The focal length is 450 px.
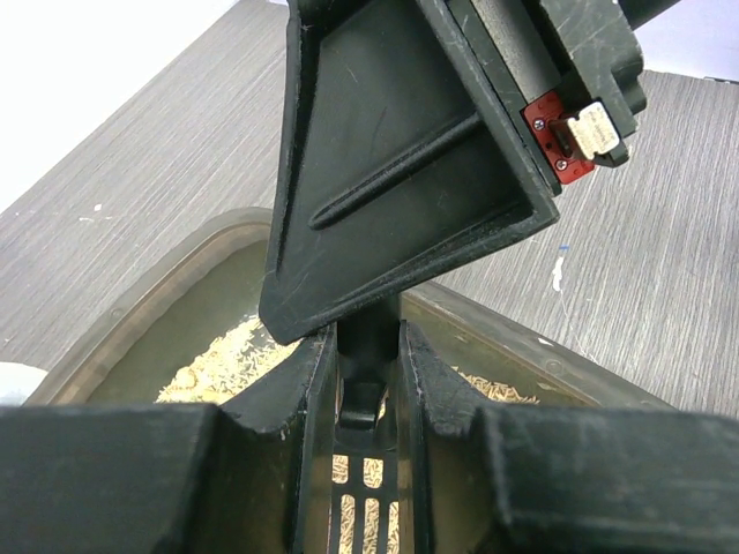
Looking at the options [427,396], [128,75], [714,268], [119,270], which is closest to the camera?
[427,396]

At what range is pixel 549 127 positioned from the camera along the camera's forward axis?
0.088m

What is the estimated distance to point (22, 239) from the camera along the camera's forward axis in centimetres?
46.2

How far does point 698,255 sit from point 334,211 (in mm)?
359

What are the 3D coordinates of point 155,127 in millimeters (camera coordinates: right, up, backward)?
(-254, 180, -530)

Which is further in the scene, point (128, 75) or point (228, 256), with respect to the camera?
point (128, 75)

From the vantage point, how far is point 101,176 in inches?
19.59

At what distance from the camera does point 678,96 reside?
43.9cm

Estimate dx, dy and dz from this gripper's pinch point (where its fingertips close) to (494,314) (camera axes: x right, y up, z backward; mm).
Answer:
(73, -3, -107)

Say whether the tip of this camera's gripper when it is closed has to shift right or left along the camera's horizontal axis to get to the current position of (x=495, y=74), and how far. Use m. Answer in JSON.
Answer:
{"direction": "right", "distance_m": 0.026}

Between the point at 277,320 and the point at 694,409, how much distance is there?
301mm

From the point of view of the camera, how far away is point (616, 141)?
80mm

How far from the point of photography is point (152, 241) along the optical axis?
0.433 m

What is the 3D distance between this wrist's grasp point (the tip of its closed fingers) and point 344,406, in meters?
0.026

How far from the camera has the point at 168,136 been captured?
1.696 feet

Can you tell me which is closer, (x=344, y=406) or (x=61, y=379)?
(x=344, y=406)

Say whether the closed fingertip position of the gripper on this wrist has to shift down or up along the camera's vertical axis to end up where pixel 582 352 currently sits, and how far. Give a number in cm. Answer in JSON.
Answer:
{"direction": "down", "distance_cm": 3.5}

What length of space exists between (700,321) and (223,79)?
0.563m

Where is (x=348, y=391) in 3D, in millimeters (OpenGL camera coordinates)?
(-7, -34, -135)

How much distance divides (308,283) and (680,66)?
57.1 cm

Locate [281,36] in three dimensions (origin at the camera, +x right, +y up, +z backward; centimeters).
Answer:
(-11.8, 32.4, -59.7)

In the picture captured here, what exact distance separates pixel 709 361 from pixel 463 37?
1.073 feet

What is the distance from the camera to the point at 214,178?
0.469m

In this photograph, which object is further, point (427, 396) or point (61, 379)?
point (61, 379)

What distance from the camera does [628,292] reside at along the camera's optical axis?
340 mm

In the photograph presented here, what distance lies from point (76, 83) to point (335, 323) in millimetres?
594

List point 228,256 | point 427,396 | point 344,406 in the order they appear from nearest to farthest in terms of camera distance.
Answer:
point 427,396, point 344,406, point 228,256
